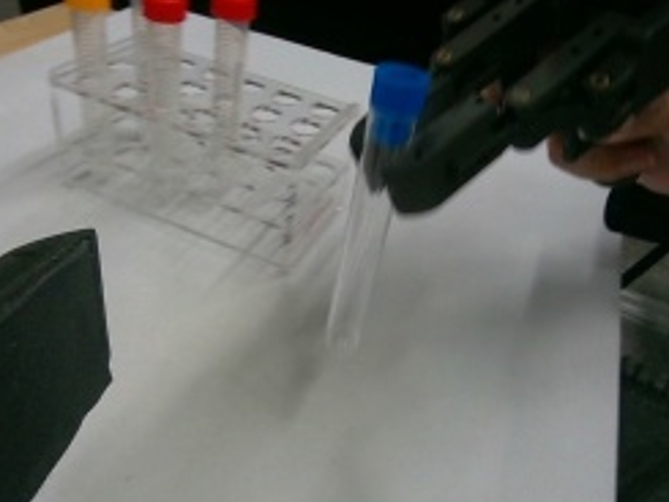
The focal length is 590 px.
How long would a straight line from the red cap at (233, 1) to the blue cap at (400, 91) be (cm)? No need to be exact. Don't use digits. Sixteen centimetres.
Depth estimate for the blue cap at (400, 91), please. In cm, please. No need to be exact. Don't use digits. Sixteen centimetres.
